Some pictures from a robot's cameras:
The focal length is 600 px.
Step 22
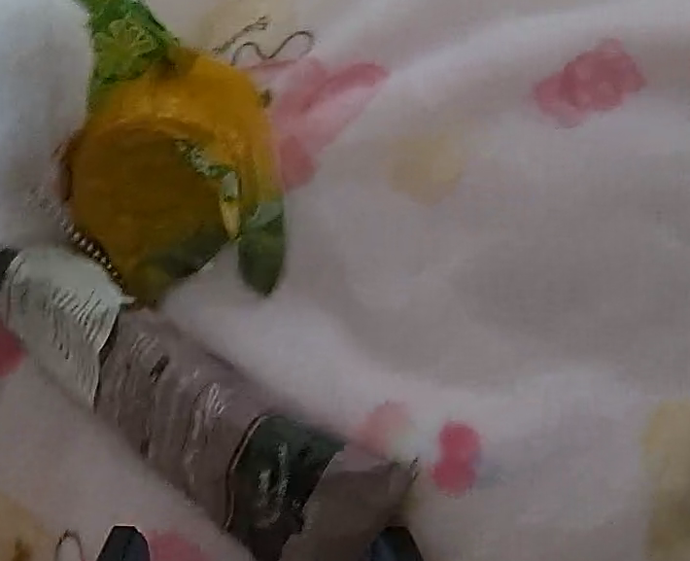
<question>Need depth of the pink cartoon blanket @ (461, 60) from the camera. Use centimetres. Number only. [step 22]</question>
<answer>15.9</answer>
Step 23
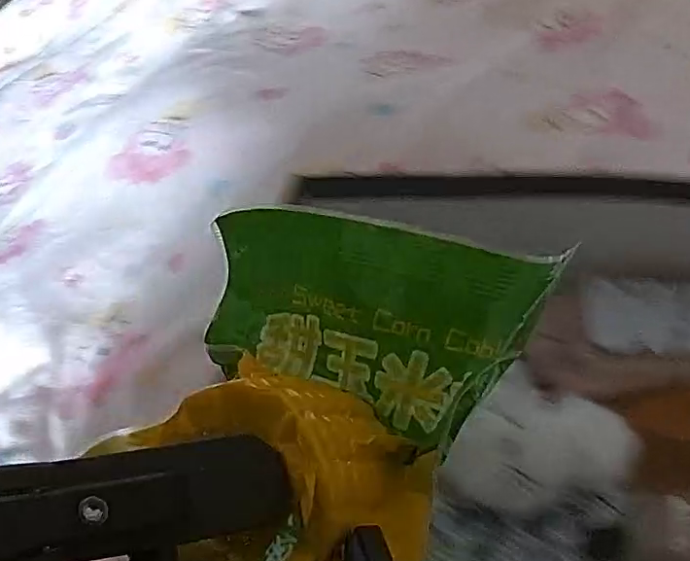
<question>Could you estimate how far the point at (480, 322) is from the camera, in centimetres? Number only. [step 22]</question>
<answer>13.3</answer>
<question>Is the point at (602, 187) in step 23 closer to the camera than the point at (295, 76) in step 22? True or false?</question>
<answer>False</answer>
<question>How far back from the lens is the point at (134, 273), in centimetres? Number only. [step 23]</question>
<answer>45.6</answer>
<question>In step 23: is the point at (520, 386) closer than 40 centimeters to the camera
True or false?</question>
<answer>True</answer>
